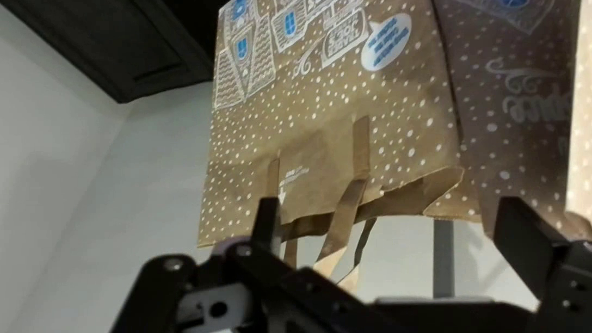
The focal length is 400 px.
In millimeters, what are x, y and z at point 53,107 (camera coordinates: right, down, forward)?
(-753, -183, 1285)

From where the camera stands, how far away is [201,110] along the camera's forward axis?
1.290 m

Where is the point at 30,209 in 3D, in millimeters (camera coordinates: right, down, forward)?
(-764, 126, 1191)

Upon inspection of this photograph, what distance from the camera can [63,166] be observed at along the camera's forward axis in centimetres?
128.1

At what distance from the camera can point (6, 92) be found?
3.907 ft

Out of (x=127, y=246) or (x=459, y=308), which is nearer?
(x=459, y=308)

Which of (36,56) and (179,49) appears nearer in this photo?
(179,49)

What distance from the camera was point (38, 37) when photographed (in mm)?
1280

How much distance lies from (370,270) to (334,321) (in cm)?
69.7

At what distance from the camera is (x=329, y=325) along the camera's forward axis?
0.260 ft

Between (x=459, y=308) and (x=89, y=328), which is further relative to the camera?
(x=89, y=328)

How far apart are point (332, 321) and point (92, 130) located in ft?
4.803

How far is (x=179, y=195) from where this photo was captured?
3.563 feet

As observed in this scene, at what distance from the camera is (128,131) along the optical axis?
4.594 ft

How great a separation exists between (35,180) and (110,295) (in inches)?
18.54

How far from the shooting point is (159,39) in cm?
114.3

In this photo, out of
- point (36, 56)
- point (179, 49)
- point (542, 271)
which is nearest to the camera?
point (542, 271)

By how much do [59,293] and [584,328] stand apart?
1263 mm

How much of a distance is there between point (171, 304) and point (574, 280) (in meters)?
0.095

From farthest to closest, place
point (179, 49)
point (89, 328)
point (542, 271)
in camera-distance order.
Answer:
point (179, 49) > point (89, 328) > point (542, 271)

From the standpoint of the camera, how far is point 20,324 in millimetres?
1097

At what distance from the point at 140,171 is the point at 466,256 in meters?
0.959

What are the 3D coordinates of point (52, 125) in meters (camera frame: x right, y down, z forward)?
(-0.750, -0.125, 1.276)
